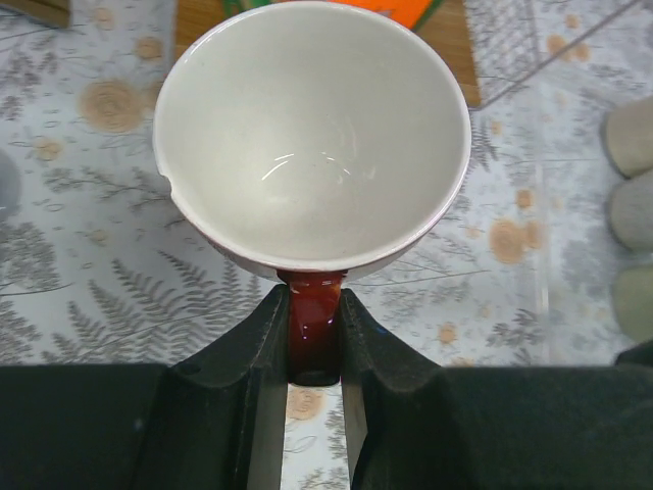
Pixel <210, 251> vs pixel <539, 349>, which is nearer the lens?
Pixel <210, 251> is in front.

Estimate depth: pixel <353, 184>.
It's 178 mm away.

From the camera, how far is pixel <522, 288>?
The camera is 396 mm from pixel <522, 288>.

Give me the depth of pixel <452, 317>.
359 mm.

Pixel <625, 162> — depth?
It's roughly 463 mm from the lens.

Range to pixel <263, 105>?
Its depth is about 169 mm.

